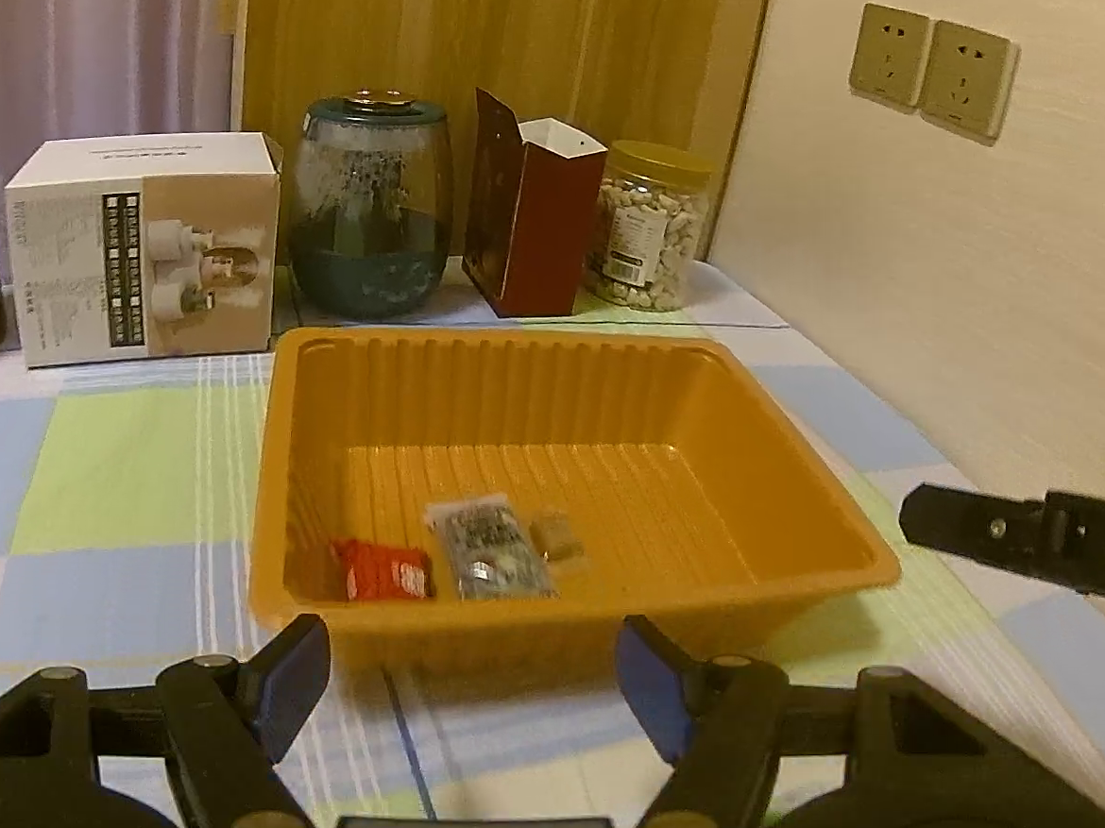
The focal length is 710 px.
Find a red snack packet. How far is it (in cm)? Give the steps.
Location: (383, 570)
Edges: (342, 570), (430, 569)
Span in the image = √((430 − 342)² + (570 − 569)²) = 88 px
True span ≈ 3.8 cm
Distance from the camera = focal length × true span / span in the image = 710 × 3.8 / 88 = 30.7 cm
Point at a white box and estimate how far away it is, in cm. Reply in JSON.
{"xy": [145, 246], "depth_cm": 40.2}
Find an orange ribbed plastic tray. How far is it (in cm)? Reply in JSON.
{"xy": [684, 388], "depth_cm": 42.2}
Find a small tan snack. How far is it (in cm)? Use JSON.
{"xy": [558, 542], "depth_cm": 34.0}
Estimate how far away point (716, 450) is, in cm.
40.0
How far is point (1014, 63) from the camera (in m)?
0.348
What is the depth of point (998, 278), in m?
0.414
